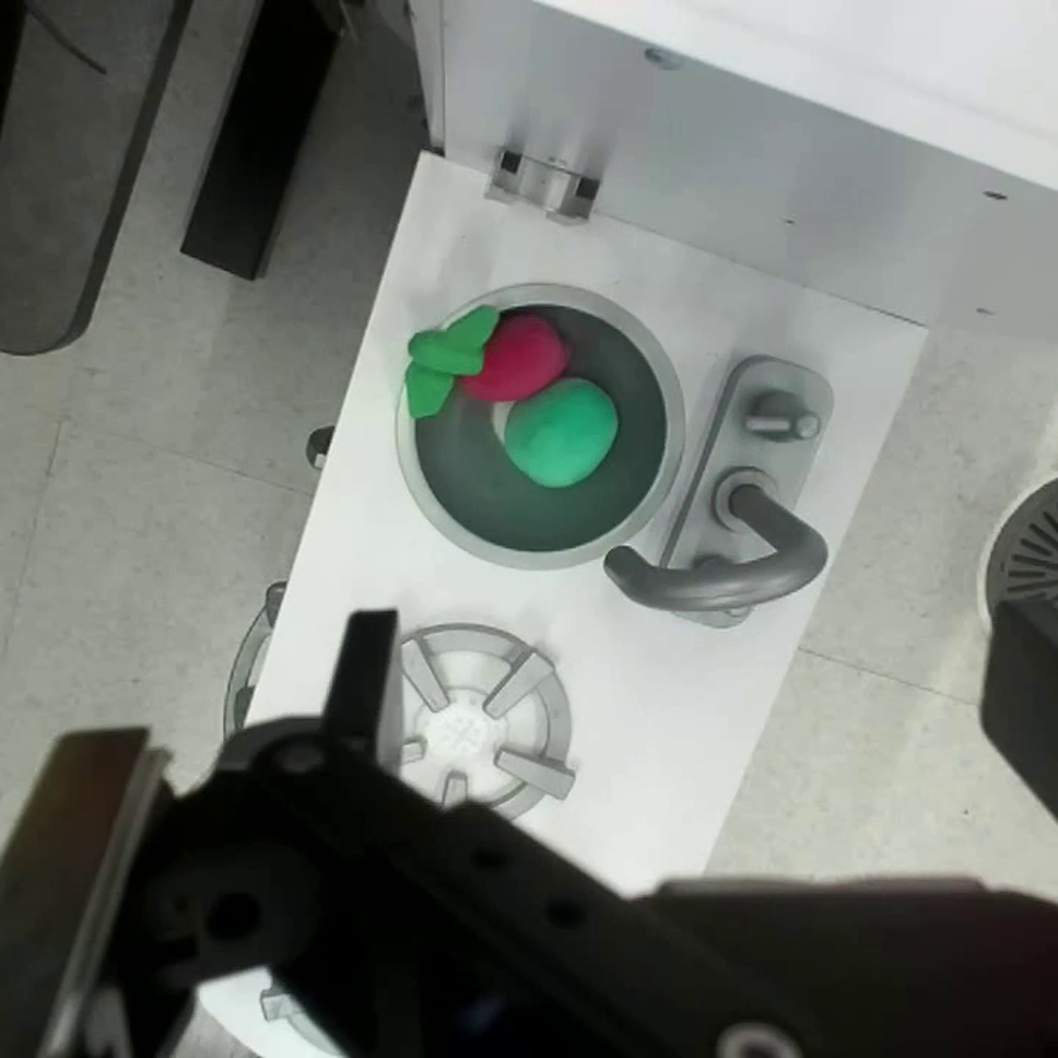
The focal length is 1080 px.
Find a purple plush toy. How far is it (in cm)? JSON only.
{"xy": [520, 359], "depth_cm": 58.5}
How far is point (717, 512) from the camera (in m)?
0.601
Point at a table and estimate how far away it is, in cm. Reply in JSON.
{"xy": [653, 707], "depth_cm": 65.0}
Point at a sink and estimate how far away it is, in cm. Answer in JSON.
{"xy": [507, 517], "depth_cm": 62.2}
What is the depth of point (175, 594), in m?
1.070
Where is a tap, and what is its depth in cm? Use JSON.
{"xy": [731, 587], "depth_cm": 46.6}
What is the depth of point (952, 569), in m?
1.066
